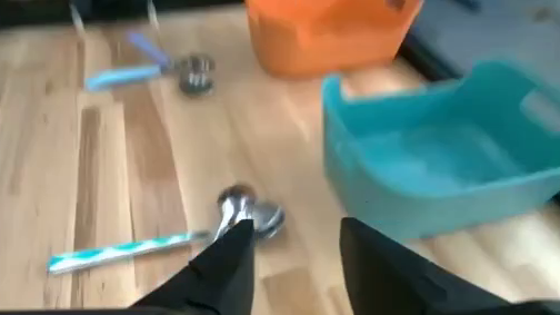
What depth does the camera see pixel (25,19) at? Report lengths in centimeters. 50.9
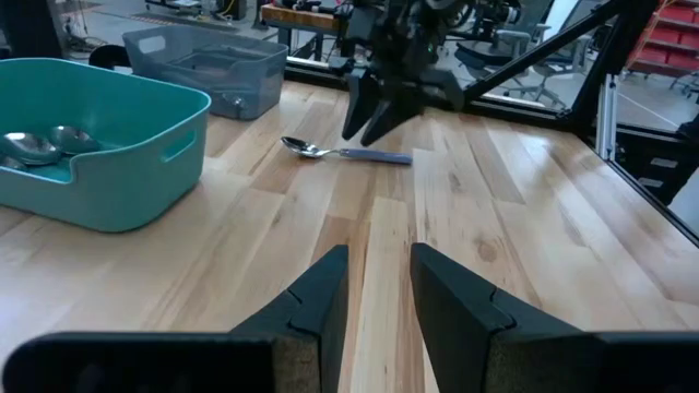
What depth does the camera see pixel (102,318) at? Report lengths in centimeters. 21.4
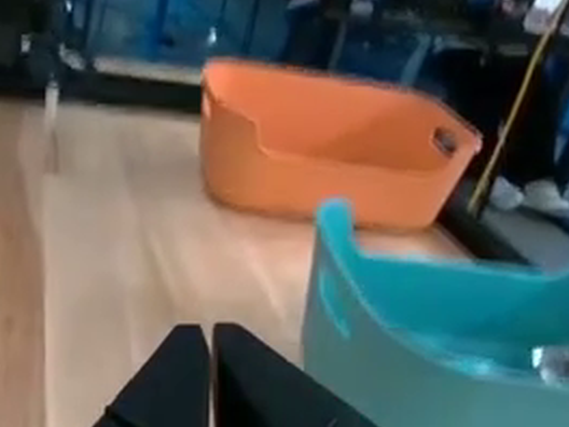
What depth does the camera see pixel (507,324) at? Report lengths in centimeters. 43.3
